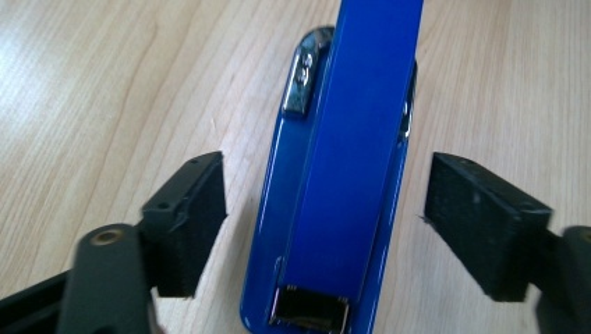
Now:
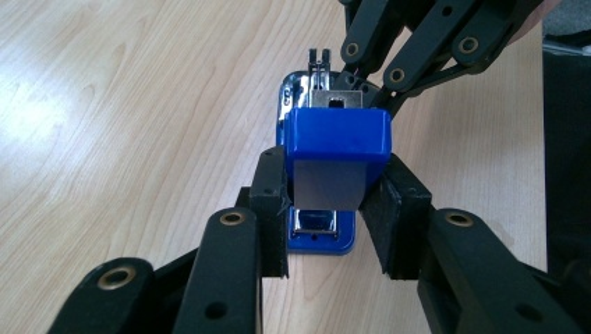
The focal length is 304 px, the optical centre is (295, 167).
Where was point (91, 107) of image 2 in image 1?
out of view
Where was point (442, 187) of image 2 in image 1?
hidden
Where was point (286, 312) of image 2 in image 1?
out of view
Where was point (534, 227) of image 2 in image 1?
out of view
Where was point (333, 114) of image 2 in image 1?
moved
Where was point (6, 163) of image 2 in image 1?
out of view
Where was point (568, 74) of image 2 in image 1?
out of view
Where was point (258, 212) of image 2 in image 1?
on the gripper
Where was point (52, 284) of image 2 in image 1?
out of view
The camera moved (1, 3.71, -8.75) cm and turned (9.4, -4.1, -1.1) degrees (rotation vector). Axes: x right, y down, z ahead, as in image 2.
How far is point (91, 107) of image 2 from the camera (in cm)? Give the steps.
Match in image 1: out of view, so can't triangulate
Estimated depth ~ 24.1 cm
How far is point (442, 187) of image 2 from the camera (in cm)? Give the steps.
Match in image 1: hidden, so can't triangulate
Estimated depth ~ 19.9 cm
